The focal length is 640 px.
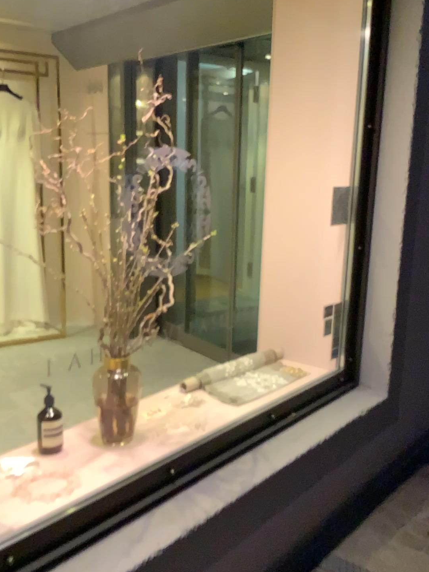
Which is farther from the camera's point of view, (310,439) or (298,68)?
(298,68)

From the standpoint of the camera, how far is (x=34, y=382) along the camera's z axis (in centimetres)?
389

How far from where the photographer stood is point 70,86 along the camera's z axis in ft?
15.2

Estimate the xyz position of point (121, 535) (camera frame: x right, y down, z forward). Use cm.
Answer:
(-23, 63, 161)

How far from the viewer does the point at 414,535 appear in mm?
2331

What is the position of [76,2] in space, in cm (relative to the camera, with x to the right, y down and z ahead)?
(-83, -170, 390)

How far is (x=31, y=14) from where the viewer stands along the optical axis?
430 centimetres

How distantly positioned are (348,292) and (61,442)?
4.43 feet

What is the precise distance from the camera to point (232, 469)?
77.5 inches

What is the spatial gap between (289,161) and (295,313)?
2.19ft

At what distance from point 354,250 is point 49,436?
1453 mm

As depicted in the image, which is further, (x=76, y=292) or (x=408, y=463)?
(x=76, y=292)

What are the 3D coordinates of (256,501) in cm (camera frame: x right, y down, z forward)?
(13, 66, 195)

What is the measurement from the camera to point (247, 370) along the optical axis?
2.65 meters

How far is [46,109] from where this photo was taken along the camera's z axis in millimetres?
4612

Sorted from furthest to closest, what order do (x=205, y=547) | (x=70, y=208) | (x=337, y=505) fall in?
(x=337, y=505) > (x=70, y=208) > (x=205, y=547)

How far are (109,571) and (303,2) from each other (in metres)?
2.23

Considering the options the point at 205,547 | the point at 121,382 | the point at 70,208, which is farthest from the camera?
the point at 70,208

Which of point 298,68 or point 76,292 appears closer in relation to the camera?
point 298,68

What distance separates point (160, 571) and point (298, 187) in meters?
1.67

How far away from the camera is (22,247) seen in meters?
4.72

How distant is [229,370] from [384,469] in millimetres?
838

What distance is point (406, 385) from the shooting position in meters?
2.85
